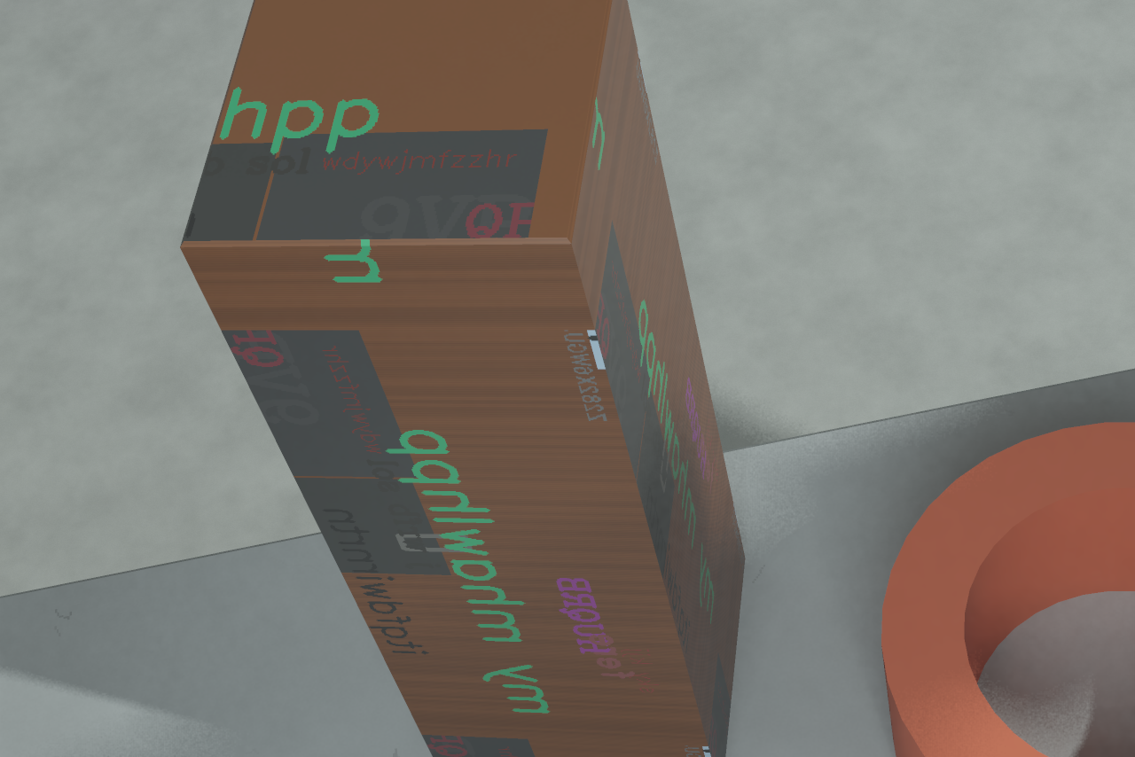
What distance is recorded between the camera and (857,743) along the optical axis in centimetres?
54.5

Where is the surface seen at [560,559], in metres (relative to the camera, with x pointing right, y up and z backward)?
(-0.001, -0.038, -0.458)

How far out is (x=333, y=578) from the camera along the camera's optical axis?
1.971 feet

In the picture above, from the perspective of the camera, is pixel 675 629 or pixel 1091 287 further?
pixel 1091 287

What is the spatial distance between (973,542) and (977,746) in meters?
0.05

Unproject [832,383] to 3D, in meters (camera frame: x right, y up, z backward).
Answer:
(0.189, -0.003, -1.569)

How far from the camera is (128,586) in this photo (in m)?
0.61

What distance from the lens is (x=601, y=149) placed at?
39.6cm

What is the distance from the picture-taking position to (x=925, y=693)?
0.50 metres

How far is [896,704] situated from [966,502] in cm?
5.6

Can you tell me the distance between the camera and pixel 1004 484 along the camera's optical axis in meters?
0.53

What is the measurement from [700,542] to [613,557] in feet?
0.19

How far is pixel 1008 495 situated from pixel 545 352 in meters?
0.17

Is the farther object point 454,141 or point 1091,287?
point 1091,287

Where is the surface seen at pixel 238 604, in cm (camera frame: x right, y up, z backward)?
(-9.0, -6.2, -60.1)

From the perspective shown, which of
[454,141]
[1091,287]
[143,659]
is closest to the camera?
[454,141]

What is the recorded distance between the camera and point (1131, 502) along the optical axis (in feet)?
1.72

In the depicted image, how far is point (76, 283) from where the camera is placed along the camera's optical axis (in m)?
1.76

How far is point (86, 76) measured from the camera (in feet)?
6.22

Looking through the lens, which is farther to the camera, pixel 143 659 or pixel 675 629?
pixel 143 659

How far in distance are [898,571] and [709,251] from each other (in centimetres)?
115.4

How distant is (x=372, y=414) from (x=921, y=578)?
0.16 meters

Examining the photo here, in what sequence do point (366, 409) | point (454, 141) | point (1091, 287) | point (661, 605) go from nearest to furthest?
point (454, 141) < point (366, 409) < point (661, 605) < point (1091, 287)
